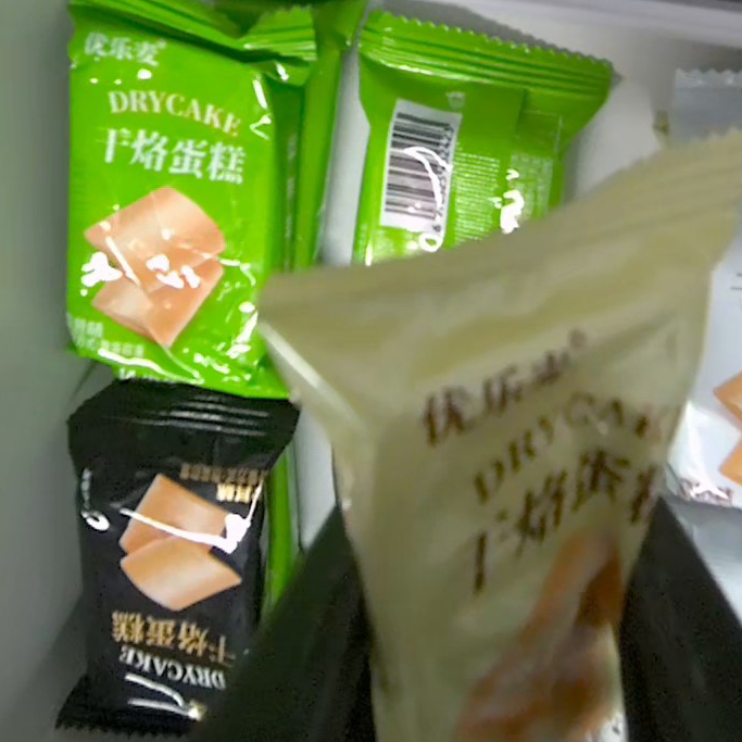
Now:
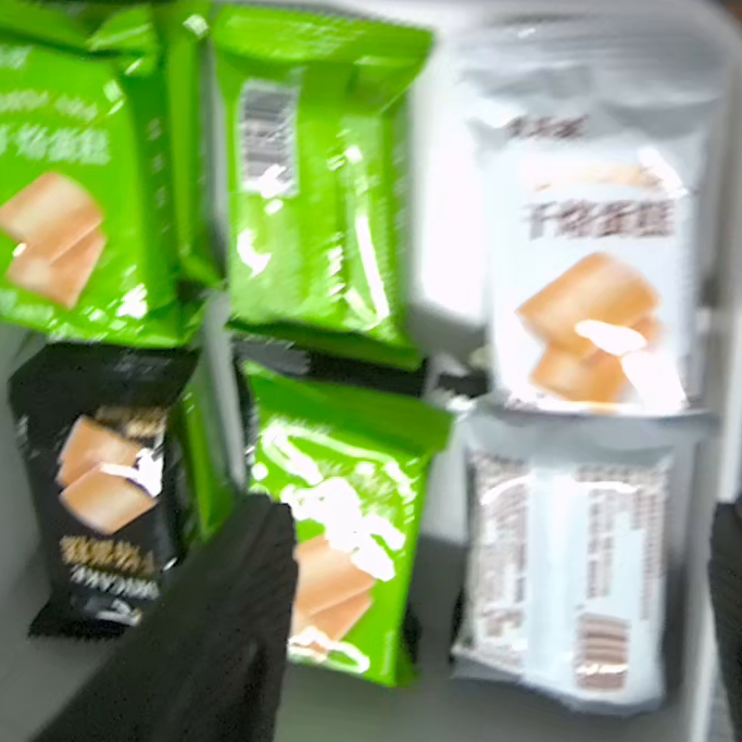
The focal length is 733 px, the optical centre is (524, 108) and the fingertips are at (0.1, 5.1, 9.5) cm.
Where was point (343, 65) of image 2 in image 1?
[513, 94]
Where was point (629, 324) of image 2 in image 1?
out of view
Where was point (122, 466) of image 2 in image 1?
[207, 534]
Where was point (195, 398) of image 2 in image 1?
[286, 460]
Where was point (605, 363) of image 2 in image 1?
out of view
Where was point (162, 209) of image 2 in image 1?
[288, 240]
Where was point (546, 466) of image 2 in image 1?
[720, 568]
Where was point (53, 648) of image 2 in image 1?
[87, 740]
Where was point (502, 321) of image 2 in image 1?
[697, 400]
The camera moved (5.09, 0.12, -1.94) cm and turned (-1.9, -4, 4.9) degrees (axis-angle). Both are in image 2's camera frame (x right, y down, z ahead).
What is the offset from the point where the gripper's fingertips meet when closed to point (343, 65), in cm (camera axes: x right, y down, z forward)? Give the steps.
Same point in image 1: (513, 94)
Lens distortion: small
Without the rotation = (513, 94) rotated by (1.9, 4, -4.9) degrees = (562, 68)
Disparity in x = 562 - 343 = 219 px
Pixels from centre = 562 - 524 = 38 px
Depth = (focal length × move right - pixels from centre × move ahead) / disparity = (733 × 5.09 - 38 × (-1.94)) / 219 = (3730.97 - (-73.72)) / 219 = 3804.69 / 219 = 17.4 cm
Right of the camera = (x - centre x) × depth / focal length = (343 - 524) × 17.4 / 733 = -4.3 cm
Down from the camera = (y - centre y) × depth / focal length = (65 - 108) × 17.4 / 733 = -1.0 cm
From the fingertips = (right, down, depth) - fingertips = (-4.3, -1.0, 17.4) - (0.1, 5.1, 9.5) = (-4.4, -6.1, 7.9) cm
Between the fingers? no
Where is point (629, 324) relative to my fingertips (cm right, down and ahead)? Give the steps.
Same point in image 1: out of view, so can't triangulate
Estimated depth ≈ 15.3 cm
Right of the camera ≈ 2.2 cm
Down from the camera ≈ 4.2 cm
From the fingertips = (right, down, depth) - fingertips = (2.2, 4.2, 15.3) - (0.1, 5.1, 9.5) = (2.1, -0.9, 5.8) cm
Between the fingers? no
